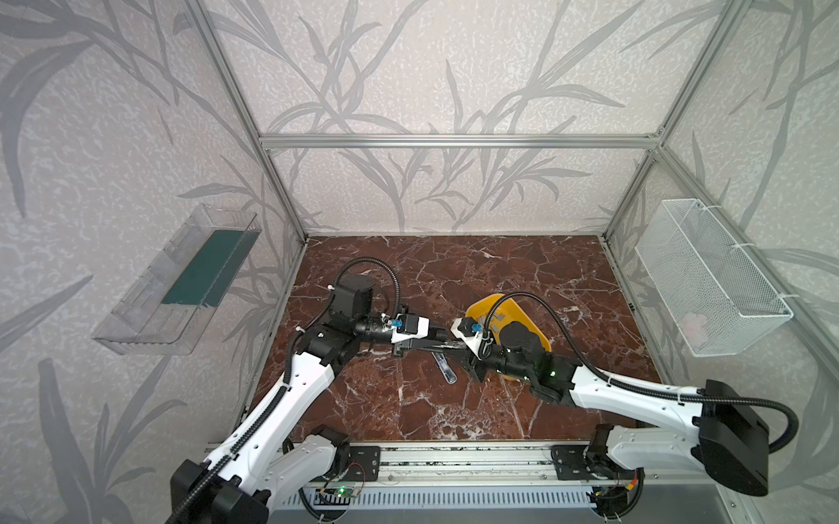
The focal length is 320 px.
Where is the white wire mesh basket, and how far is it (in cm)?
(727, 316), 62.3 cm
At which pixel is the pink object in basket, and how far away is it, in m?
(695, 326), 0.745 m
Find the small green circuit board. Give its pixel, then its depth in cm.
(343, 491), 72.3 cm
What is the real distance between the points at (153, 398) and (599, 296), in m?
1.187
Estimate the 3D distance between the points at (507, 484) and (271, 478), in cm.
50.9
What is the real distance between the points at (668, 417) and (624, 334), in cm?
56.9
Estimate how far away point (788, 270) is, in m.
0.639
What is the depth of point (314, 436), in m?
0.647
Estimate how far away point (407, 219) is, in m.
1.228
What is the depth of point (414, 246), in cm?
120.1
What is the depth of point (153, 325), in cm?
63.0
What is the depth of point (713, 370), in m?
0.811
